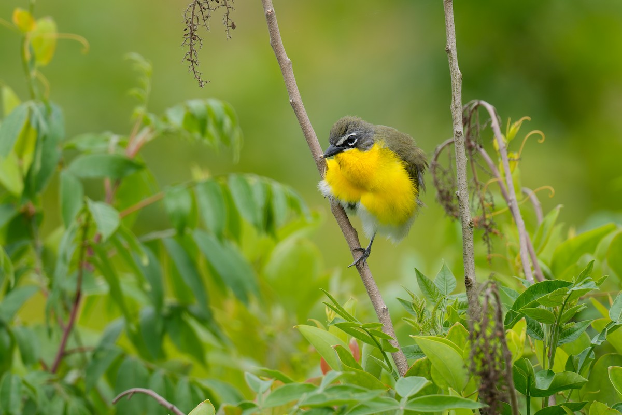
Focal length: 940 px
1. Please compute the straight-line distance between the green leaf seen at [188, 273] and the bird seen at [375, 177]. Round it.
I'd say 21 cm.
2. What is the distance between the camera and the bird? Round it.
Estimated at 95 cm.
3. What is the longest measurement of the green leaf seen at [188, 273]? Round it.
I'd say 9 cm.
